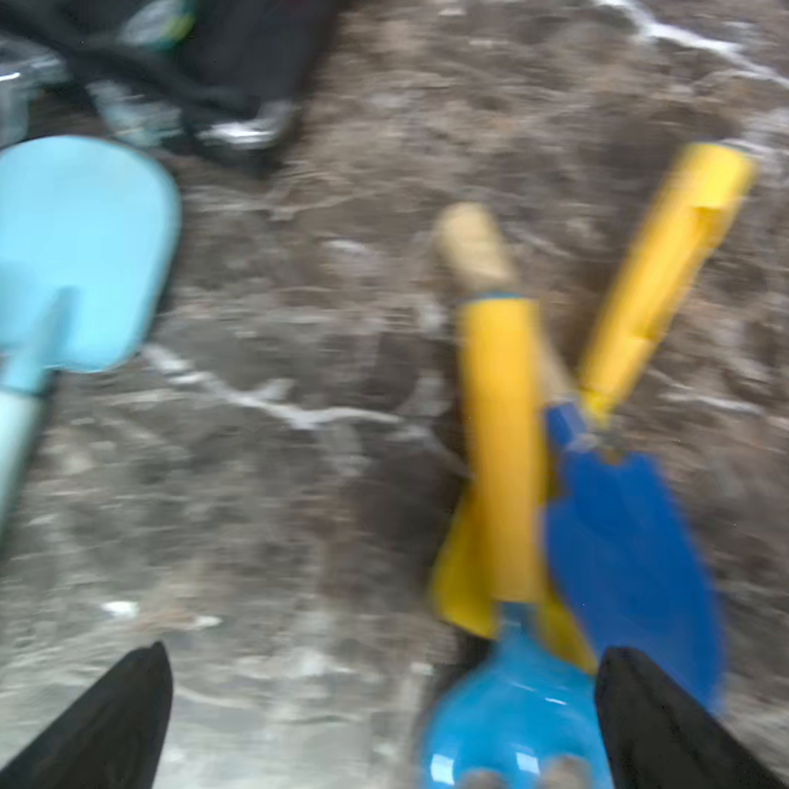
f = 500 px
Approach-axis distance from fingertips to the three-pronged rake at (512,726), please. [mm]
Approximately 45 millimeters

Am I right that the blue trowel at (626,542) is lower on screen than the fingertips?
No

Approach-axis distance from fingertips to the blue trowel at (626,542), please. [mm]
Approximately 85 millimeters

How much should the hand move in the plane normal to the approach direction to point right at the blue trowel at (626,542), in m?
Right: 0.095 meters / down: 0.049 meters

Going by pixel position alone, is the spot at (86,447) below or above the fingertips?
Above

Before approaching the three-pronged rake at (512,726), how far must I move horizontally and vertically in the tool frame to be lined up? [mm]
Right: 47 millimeters / down: 91 millimeters

